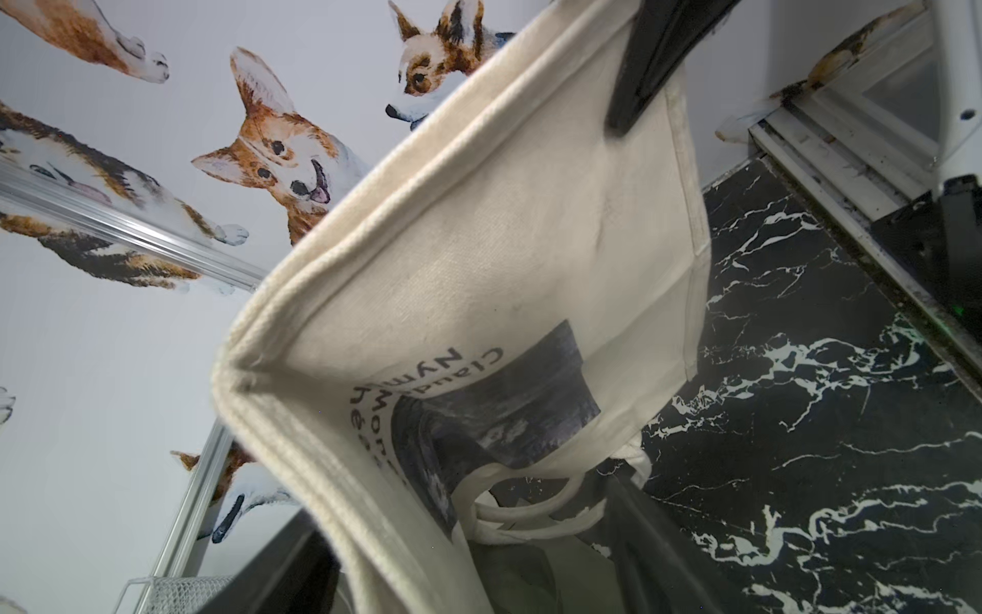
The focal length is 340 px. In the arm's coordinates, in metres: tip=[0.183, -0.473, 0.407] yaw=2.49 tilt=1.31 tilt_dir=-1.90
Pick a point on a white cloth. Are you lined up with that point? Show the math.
White cloth: at (465, 340)
Where the gripper would land, going straight down: (832, 567)
Error right in the picture: about -0.005 m
Error up in the picture: about 0.049 m
Picture right, in the arm's axes = (cos(yaw), sin(yaw)) = (cos(2.49), sin(2.49)) = (-0.795, 0.606)
Picture up, in the arm's axes = (-sin(yaw), cos(yaw)) = (-0.606, -0.795)
Move = error right * picture right + error up * picture up = -0.005 * (-0.795, 0.606) + 0.049 * (-0.606, -0.795) = (-0.026, -0.042) m
Target = tip + move = (0.183, -0.473) + (-0.026, -0.042) = (0.157, -0.515) m
Distance to move = sqrt((-0.026)^2 + (-0.042)^2) = 0.049 m
Lined up (within 0.02 m)? 0.049 >= 0.02, so no
